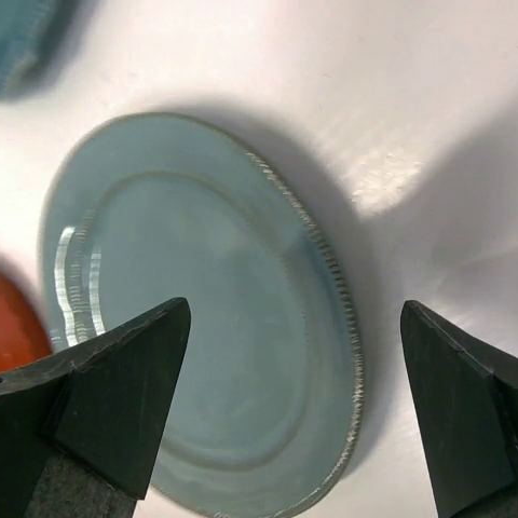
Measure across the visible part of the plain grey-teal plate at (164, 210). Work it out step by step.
True size ≈ 22.6 cm
Opposite edges: (83, 142), (329, 488)
Size in the image = √((329 − 83)² + (488 − 142)²) = 425 px
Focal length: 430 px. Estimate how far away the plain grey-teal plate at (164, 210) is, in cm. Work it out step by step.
Distance from the camera = focal length × true size ÷ size in the image = 430 × 22.6 ÷ 425 = 22.9 cm
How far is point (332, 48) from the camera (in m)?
0.167
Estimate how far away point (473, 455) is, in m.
0.084
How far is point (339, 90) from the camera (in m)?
0.169
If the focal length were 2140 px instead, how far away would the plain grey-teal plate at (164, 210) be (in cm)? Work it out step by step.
Distance from the camera = focal length × true size ÷ size in the image = 2140 × 22.6 ÷ 425 = 113.8 cm
